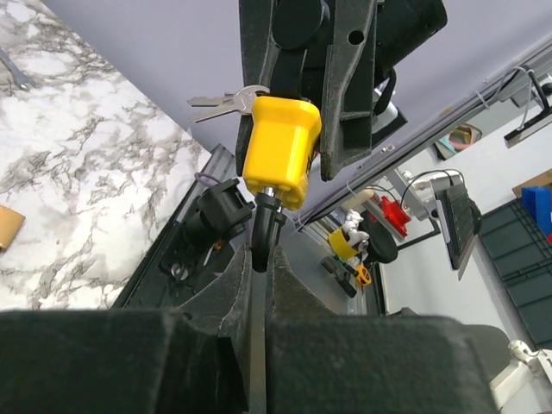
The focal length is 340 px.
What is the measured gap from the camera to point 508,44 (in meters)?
0.623

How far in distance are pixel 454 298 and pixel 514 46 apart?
6.949ft

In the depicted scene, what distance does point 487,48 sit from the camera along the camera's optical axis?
0.632 m

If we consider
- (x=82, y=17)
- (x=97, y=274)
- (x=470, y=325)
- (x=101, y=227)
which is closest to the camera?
(x=97, y=274)

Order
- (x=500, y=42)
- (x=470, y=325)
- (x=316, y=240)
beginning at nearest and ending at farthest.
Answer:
(x=500, y=42) → (x=316, y=240) → (x=470, y=325)

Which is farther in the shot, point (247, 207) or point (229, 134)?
point (229, 134)

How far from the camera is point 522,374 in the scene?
0.824 meters

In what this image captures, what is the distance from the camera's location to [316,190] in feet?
2.853

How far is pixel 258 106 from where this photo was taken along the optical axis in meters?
0.135

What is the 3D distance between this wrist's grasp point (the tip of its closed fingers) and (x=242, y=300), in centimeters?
6.4

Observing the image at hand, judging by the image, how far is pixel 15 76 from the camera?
1.749 feet

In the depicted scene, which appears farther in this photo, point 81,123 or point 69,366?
point 81,123

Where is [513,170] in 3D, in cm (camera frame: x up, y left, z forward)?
(31.9, -184.1, 261.5)

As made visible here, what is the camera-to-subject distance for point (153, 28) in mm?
696

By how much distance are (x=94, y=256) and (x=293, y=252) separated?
47.6 cm

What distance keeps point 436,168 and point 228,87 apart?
309.5 centimetres

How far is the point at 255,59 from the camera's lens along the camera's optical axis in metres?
0.176

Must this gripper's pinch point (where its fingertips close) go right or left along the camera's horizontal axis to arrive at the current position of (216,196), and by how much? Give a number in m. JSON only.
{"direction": "left", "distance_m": 0.091}

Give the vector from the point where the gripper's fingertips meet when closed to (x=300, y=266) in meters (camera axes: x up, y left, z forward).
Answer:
(-0.118, -0.061, 0.684)

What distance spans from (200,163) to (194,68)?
206 millimetres

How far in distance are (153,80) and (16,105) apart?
310mm

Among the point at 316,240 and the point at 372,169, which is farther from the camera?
the point at 316,240

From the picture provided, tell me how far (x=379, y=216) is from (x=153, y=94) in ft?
3.339

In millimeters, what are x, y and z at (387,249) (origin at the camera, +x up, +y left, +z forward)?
(-209, -595, 1835)

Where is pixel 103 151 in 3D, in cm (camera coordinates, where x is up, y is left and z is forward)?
(10.4, 30.4, 58.5)

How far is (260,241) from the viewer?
132 mm

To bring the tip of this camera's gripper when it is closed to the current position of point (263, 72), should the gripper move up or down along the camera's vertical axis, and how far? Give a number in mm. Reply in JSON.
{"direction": "up", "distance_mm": 89}
